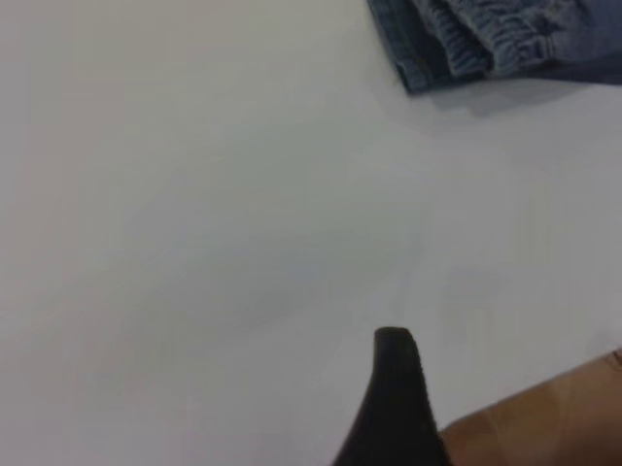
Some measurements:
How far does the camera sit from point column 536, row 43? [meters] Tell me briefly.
Along the camera's viewing axis, point column 536, row 43 is 0.411 m out.
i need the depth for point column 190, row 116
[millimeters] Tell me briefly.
Point column 190, row 116 appears at a camera distance of 490 mm.
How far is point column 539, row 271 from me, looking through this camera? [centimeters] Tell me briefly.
Point column 539, row 271 lies at roughly 43.0 cm from the camera.
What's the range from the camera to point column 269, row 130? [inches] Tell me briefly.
The z-distance from the camera to point column 269, row 130 is 19.0 in.
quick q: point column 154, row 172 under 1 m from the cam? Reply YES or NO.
YES
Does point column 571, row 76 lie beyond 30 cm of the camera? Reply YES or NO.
YES
